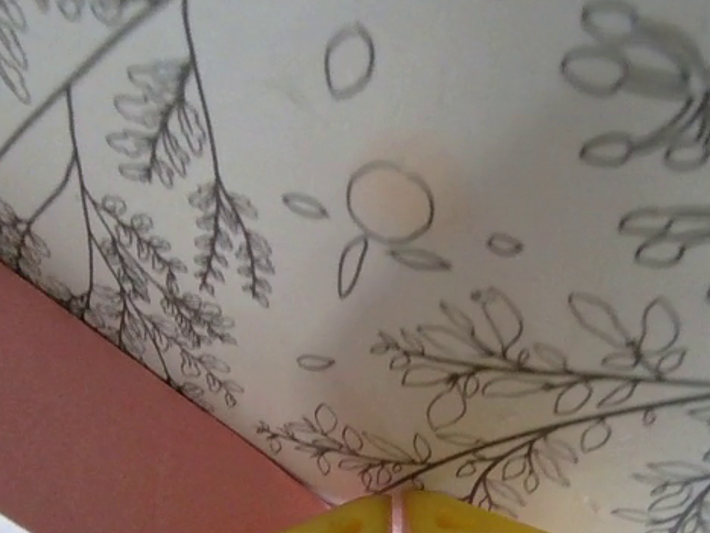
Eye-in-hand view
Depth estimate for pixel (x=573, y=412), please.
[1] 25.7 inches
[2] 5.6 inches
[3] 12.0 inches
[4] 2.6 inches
[4] 2.6 inches
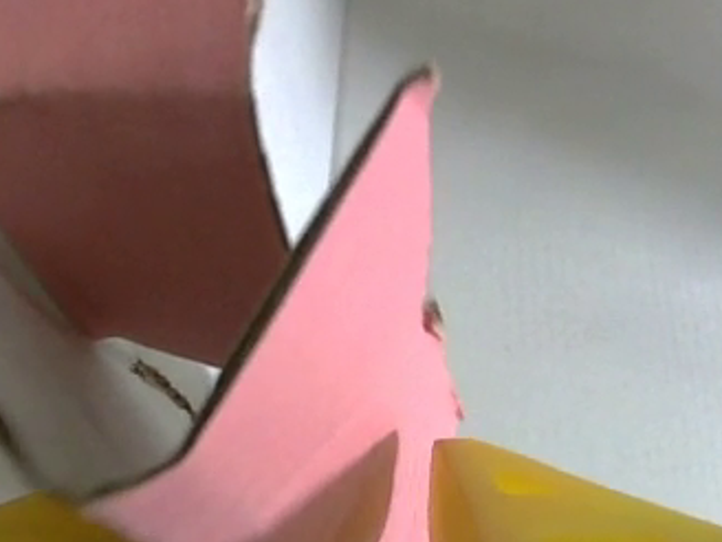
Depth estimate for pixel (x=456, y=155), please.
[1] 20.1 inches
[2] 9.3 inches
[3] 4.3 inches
[2] 9.3 inches
